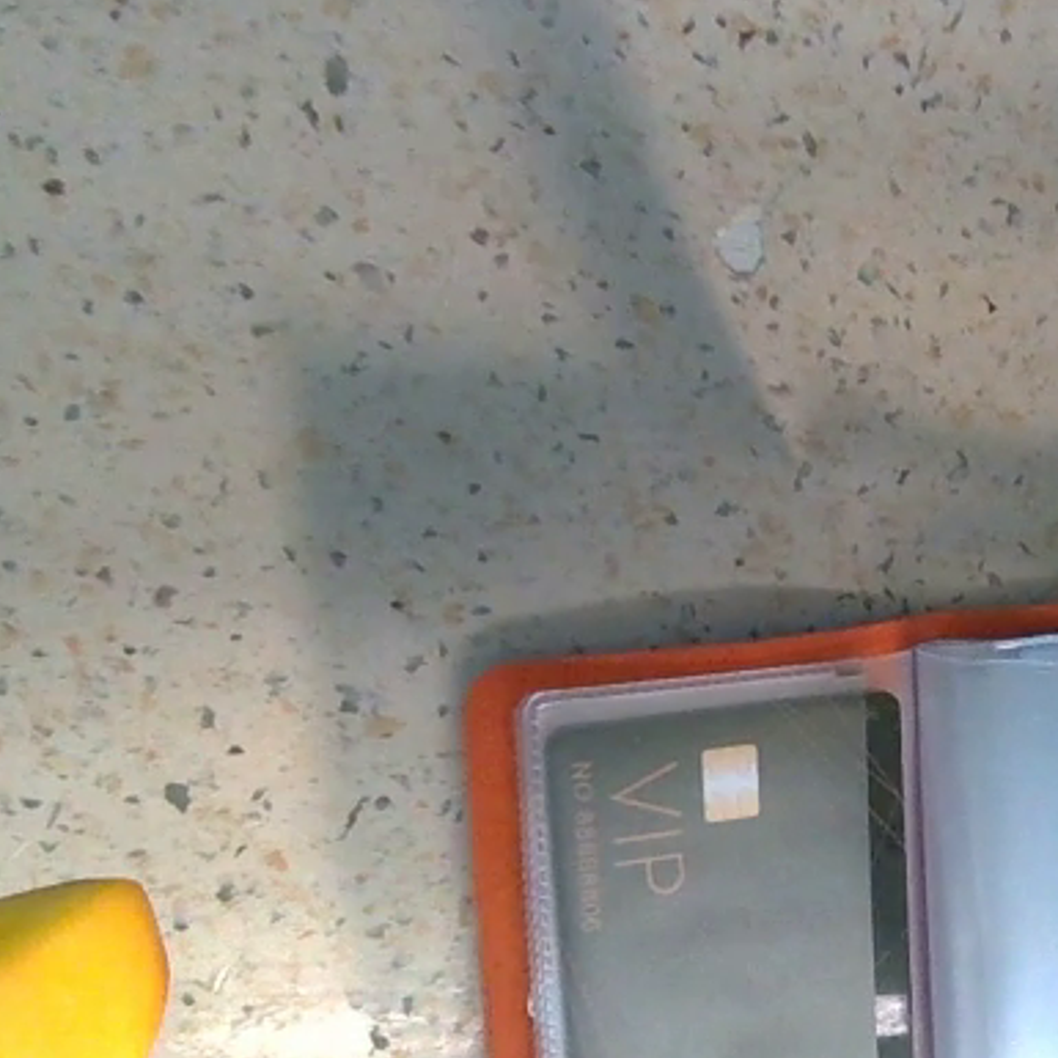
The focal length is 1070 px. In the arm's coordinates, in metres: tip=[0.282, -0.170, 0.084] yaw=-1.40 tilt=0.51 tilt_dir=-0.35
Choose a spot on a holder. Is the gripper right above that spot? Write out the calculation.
Holder: pixel (515, 803)
Going straight down, the gripper lands at: (562, 763)
Gap right in the image ≈ -0.007 m
Gap up in the image ≈ -0.006 m
Image right, in the arm's axes = (cos(yaw), sin(yaw)) = (cos(-1.40), sin(-1.40)) = (0.170, -0.985)
Image up, in the arm's axes = (-sin(yaw), cos(yaw)) = (0.985, 0.170)
Move = gap right * image right + gap up * image up = -0.007 * (0.170, -0.985) + (-0.006) * (0.985, 0.170) = (-0.007, 0.006) m
New position = tip + move = (0.282, -0.170) + (-0.007, 0.006) = (0.275, -0.164) m
Length of the move = sqrt((-0.007)^2 + 0.006^2) = 0.009 m
Lined up (within 0.02 m)? 0.009 < 0.02, so yes
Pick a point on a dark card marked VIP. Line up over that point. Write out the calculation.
Dark card marked VIP: pixel (726, 954)
Going straight down, the gripper lands at: (562, 763)
Gap right in the image ≈ 0.025 m
Gap up in the image ≈ -0.032 m
Image right, in the arm's axes = (cos(yaw), sin(yaw)) = (cos(-1.40), sin(-1.40)) = (0.170, -0.985)
Image up, in the arm's axes = (-sin(yaw), cos(yaw)) = (0.985, 0.170)
Move = gap right * image right + gap up * image up = 0.025 * (0.170, -0.985) + (-0.032) * (0.985, 0.170) = (-0.027, -0.030) m
New position = tip + move = (0.282, -0.170) + (-0.027, -0.030) = (0.255, -0.200) m
Length of the move = sqrt((-0.027)^2 + (-0.030)^2) = 0.040 m
Lined up to begin with (within 0.02 m)? 0.040 >= 0.02, so no
